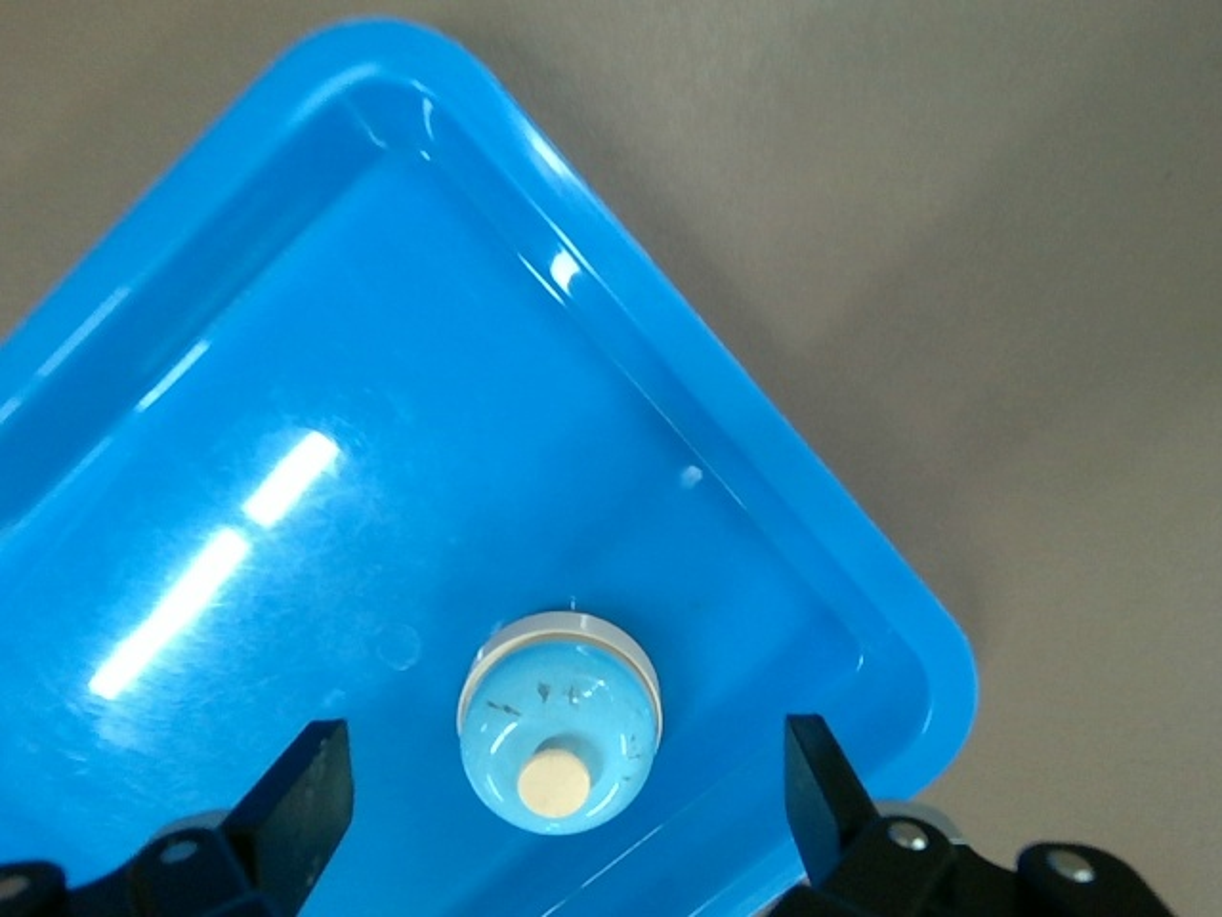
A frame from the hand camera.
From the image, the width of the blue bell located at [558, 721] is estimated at 0.062 metres.
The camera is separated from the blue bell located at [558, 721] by 0.207 metres.
